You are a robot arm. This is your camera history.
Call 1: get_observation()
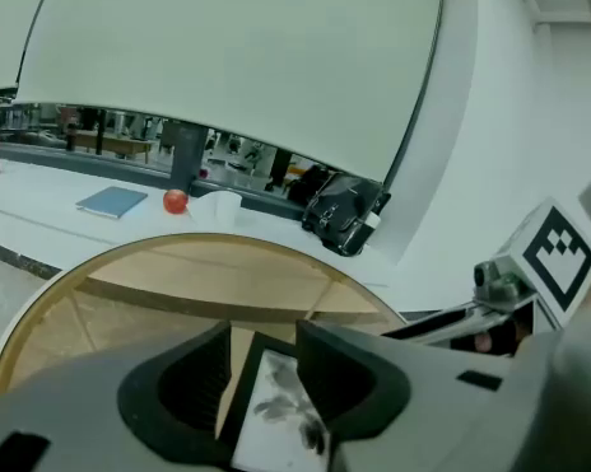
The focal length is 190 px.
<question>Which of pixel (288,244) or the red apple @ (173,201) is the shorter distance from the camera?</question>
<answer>The red apple @ (173,201).</answer>
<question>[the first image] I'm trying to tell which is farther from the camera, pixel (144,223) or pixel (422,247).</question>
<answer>Pixel (422,247).</answer>
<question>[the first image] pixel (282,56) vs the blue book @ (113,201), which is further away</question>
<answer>Pixel (282,56).</answer>
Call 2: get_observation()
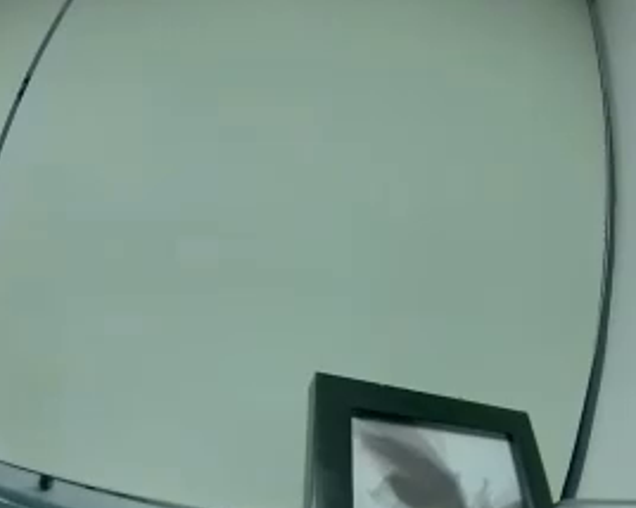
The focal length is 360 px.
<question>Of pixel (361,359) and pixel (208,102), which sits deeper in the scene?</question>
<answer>Pixel (208,102).</answer>
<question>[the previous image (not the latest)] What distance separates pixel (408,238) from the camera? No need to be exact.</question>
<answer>79 cm.</answer>
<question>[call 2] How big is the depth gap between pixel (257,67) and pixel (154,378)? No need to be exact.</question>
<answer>23 cm.</answer>
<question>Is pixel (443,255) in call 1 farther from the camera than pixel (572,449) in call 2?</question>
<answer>Yes.</answer>
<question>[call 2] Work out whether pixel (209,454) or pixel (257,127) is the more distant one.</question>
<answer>Pixel (257,127).</answer>
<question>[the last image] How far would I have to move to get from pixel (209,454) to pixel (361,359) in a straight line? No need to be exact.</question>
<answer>40 cm.</answer>
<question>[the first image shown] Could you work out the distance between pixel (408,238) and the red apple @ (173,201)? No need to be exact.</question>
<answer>91 cm.</answer>
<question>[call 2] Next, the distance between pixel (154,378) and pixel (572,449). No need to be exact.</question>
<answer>107 cm.</answer>
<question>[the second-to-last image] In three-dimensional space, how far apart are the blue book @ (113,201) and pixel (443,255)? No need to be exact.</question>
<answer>143 cm.</answer>
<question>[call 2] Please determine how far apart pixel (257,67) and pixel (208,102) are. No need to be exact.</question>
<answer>16 cm.</answer>
